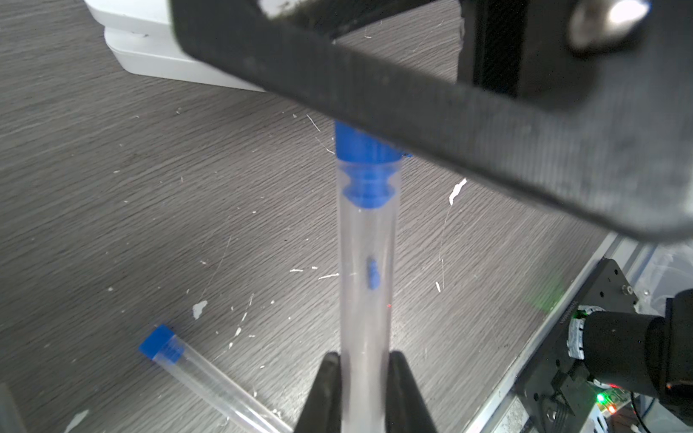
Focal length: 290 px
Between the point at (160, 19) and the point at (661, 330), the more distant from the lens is the point at (661, 330).
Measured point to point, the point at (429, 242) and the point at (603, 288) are 0.23 m apart.
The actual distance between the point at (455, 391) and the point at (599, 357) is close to 0.14 m.
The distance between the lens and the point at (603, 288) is 0.32 m.
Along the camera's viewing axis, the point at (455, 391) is 0.24 m out.
